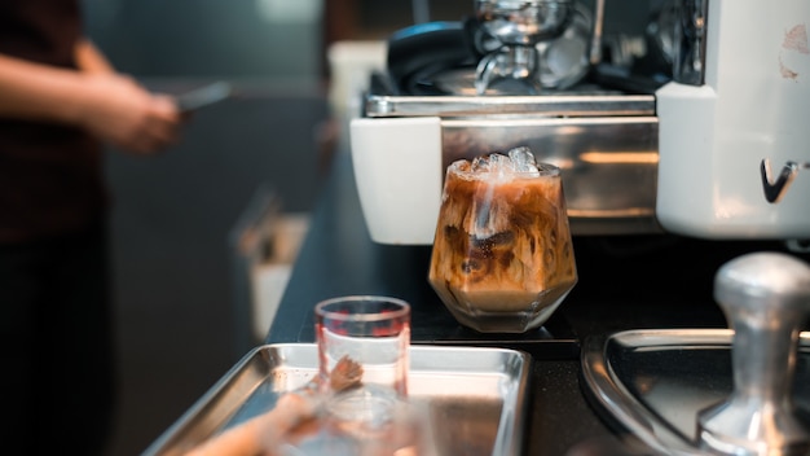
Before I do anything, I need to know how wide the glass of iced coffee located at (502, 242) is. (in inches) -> The glass of iced coffee located at (502, 242): about 3.1 inches.
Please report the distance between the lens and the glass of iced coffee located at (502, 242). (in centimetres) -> Estimated at 82.0 centimetres.
